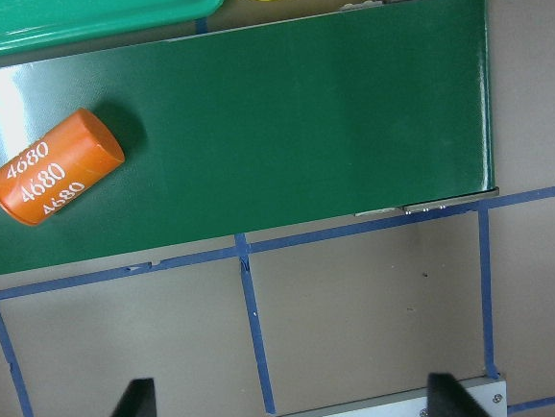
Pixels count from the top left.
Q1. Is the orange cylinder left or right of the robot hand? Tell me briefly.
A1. Left, that's it.

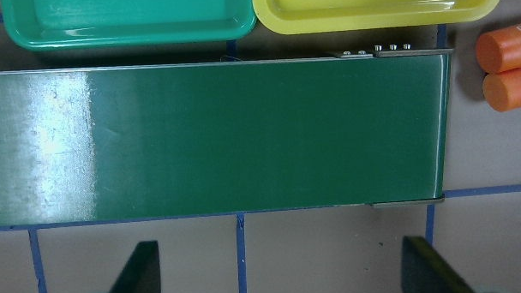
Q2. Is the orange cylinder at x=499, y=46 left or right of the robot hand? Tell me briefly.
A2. Right, that's it.

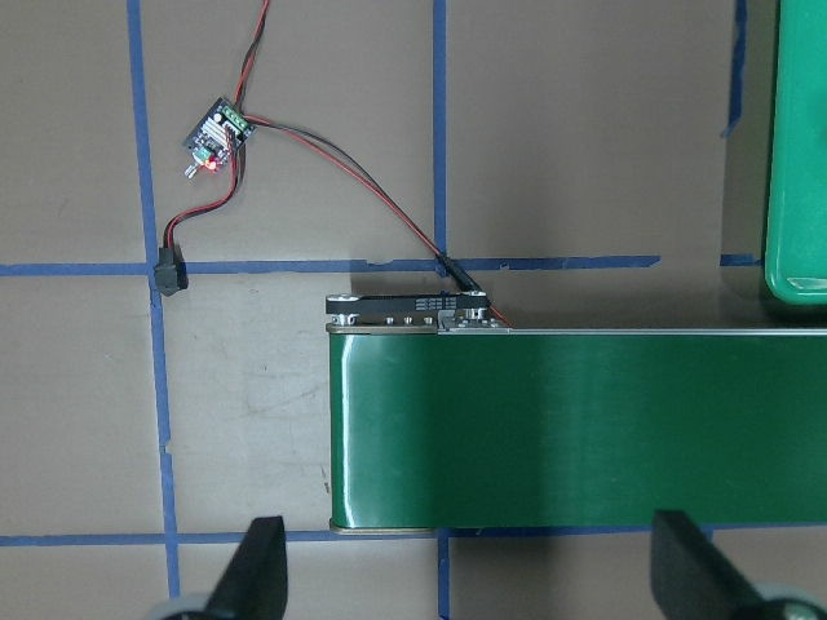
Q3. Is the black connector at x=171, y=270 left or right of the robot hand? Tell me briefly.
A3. Left, that's it.

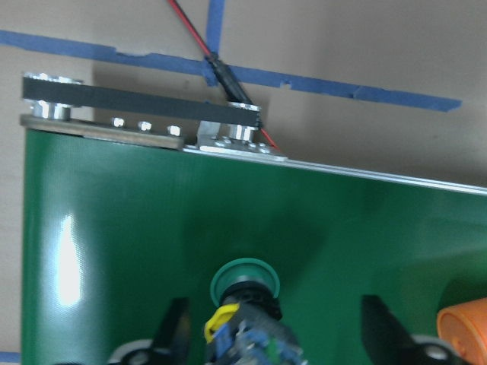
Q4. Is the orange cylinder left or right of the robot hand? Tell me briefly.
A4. Right, that's it.

